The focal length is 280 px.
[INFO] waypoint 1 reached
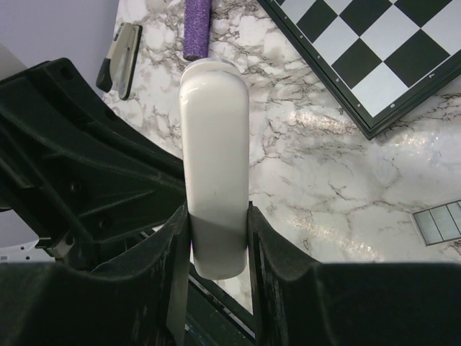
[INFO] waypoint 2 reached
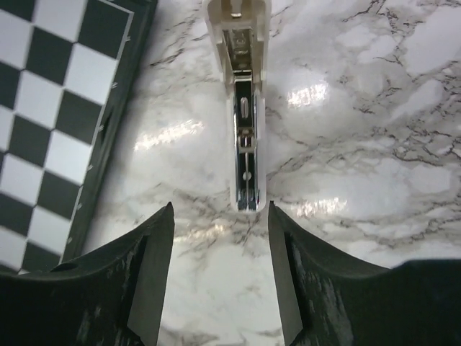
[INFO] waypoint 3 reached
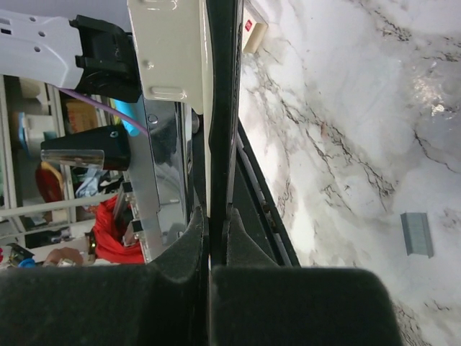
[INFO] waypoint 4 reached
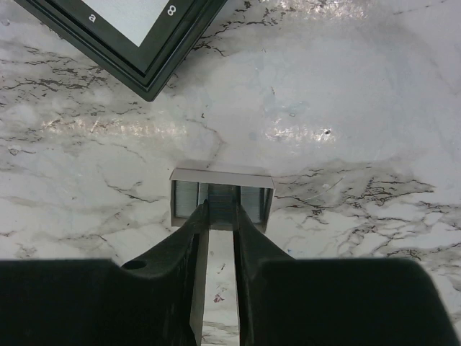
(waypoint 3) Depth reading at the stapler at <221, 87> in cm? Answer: 8.9cm.
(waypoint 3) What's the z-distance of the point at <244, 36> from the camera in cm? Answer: 26.8cm.
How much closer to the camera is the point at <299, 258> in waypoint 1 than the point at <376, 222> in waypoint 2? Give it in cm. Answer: 15.7cm.
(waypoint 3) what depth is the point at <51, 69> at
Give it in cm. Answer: 30.3cm.
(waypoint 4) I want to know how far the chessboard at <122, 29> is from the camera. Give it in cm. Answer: 10.4cm.
